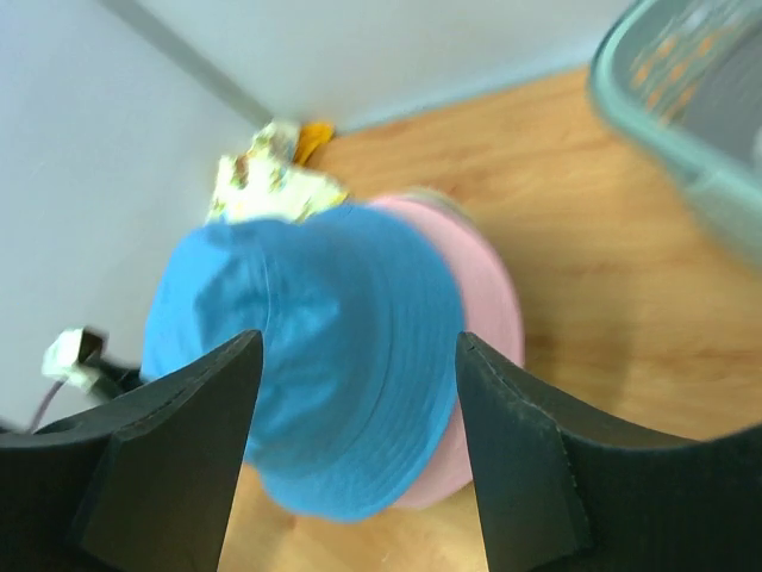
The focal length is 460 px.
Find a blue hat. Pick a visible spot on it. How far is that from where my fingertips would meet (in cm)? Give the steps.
Where the fingertips would meet: at (357, 343), depth ~ 14.9 cm
Blue hat: at (350, 297), depth ~ 27.3 cm
Forward = object depth - fingertip depth = 27.3 - 14.9 = 12.4 cm
Right of the fingertips ~ -0.9 cm
Down from the fingertips ~ -1.1 cm
Straight-line distance = sqrt(forward**2 + right**2 + down**2) = sqrt(12.4**2 + (-0.9)**2 + (-1.1)**2) = 12.5 cm
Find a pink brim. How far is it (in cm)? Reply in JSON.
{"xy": [491, 300], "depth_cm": 31.7}
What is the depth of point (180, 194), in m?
0.822
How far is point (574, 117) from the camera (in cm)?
50.6
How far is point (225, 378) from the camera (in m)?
0.114
